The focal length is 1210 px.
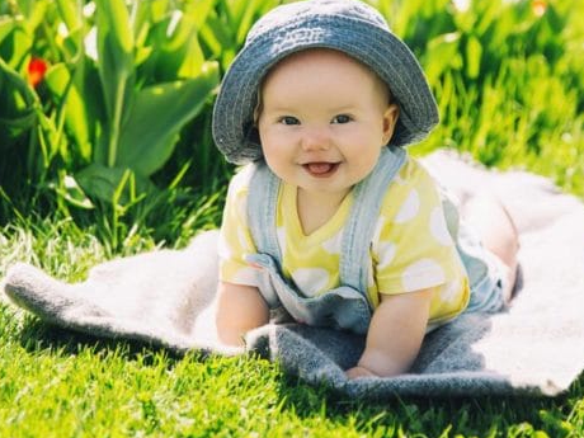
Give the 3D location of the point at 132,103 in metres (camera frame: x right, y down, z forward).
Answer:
(-0.42, -0.31, 3.22)

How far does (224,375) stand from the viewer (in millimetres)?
2470

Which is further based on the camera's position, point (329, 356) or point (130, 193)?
point (130, 193)

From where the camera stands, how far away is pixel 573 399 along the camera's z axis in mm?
2470

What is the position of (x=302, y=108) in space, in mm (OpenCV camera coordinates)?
(21, -212, 2326)

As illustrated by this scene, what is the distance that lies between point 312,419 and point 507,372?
0.43 metres

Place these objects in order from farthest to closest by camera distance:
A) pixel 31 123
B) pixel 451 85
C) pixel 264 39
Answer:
pixel 451 85 → pixel 31 123 → pixel 264 39

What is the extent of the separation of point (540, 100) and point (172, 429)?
7.05 ft

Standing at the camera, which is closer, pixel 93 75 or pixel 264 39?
pixel 264 39

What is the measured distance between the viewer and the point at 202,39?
3.57m

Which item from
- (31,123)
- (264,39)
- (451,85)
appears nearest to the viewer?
(264,39)

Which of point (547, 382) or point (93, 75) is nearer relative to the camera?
point (547, 382)

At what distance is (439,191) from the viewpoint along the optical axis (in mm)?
2703

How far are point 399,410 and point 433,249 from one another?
1.11ft

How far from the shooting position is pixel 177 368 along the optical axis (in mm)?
2484

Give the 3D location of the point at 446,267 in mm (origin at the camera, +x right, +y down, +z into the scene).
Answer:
(319, 100, 2515)

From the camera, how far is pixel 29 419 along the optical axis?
2.28m

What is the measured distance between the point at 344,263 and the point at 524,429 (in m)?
0.50

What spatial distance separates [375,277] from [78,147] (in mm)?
1105

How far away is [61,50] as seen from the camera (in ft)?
11.1

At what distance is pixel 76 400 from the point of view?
2.35 meters

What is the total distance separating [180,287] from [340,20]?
2.95 feet

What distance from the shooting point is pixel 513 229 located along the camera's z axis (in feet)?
10.5
